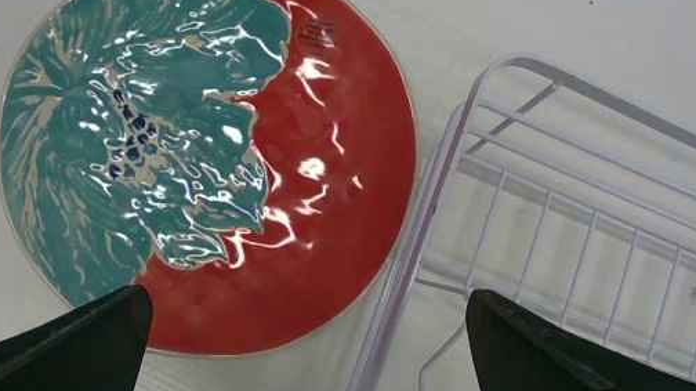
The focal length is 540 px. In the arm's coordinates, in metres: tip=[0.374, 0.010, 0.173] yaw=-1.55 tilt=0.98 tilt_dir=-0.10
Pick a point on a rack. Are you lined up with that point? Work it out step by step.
Rack: at (587, 207)
Spot straight below the gripper: (272, 291)
Offset right in the image ≈ 0.194 m
Offset up in the image ≈ 0.051 m
Image right, in the arm's axes = (cos(yaw), sin(yaw)) = (cos(-1.55), sin(-1.55)) = (0.021, -1.000)
Image up, in the arm's axes = (-sin(yaw), cos(yaw)) = (1.000, 0.021)
Move = offset right * image right + offset up * image up = 0.194 * (0.021, -1.000) + 0.051 * (1.000, 0.021) = (0.055, -0.193) m
Target = tip + move = (0.374, 0.010) + (0.055, -0.193) = (0.429, -0.183) m
Length of the move = sqrt(0.055^2 + (-0.193)^2) = 0.201 m
Lined up (within 0.02 m)? 0.201 >= 0.02, so no
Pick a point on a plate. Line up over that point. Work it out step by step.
Plate: at (210, 145)
Spot straight below the gripper: (272, 291)
Offset right in the image ≈ -0.034 m
Offset up in the image ≈ 0.079 m
Image right, in the arm's axes = (cos(yaw), sin(yaw)) = (cos(-1.55), sin(-1.55)) = (0.021, -1.000)
Image up, in the arm's axes = (-sin(yaw), cos(yaw)) = (1.000, 0.021)
Move = offset right * image right + offset up * image up = -0.034 * (0.021, -1.000) + 0.079 * (1.000, 0.021) = (0.078, 0.036) m
Target = tip + move = (0.374, 0.010) + (0.078, 0.036) = (0.452, 0.046) m
Length of the move = sqrt(0.078^2 + 0.036^2) = 0.086 m
Lined up before moving (within 0.02 m)? 0.086 >= 0.02, so no
